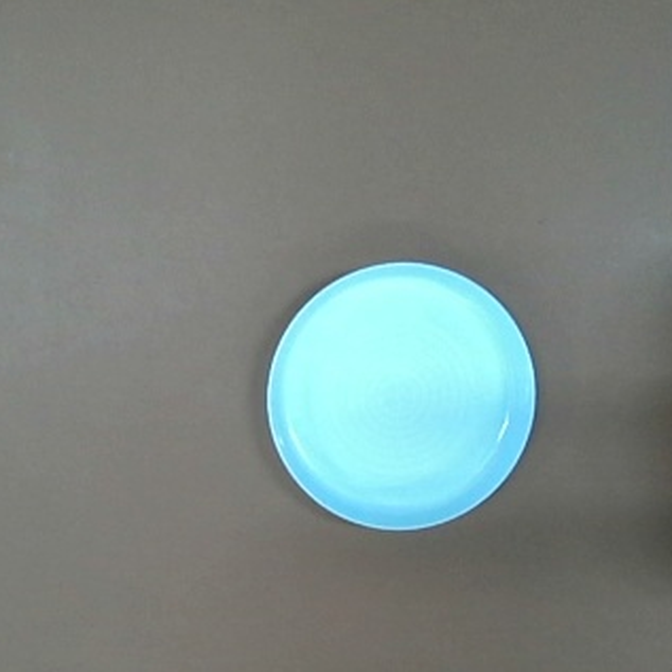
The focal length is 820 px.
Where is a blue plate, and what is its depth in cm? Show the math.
Location: (399, 395)
Edges: (268, 396), (535, 396)
Size in the image = 535 - 268 = 267 px
Actual size ~ 18.6 cm
Depth = focal length * actual size / size in the image = 820 * 18.6 / 267 = 57.1 cm
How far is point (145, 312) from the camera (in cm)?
57.9
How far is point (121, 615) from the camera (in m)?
0.610
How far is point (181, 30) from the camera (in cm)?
55.1
